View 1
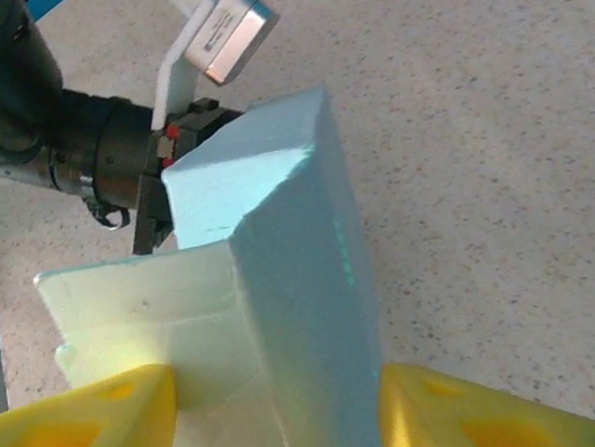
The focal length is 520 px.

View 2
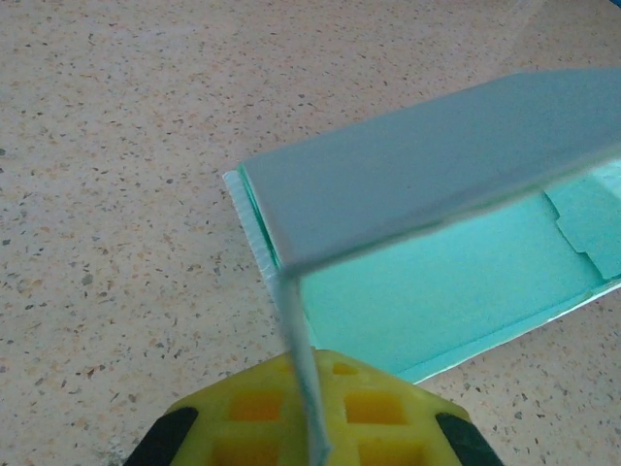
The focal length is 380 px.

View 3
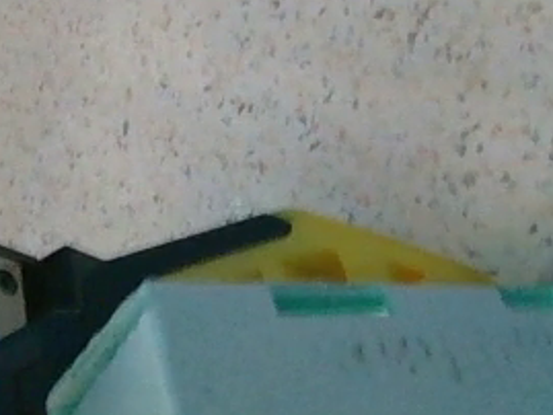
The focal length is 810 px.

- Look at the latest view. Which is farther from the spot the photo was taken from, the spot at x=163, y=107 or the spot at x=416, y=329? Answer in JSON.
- {"estimate": "spot at x=163, y=107"}
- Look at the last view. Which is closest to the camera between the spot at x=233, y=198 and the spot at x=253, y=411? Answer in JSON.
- {"estimate": "spot at x=253, y=411"}
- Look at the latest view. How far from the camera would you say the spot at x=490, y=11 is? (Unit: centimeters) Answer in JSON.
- {"estimate_cm": 17.3}
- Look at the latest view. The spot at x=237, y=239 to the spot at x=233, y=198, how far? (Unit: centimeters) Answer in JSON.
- {"estimate_cm": 9.7}
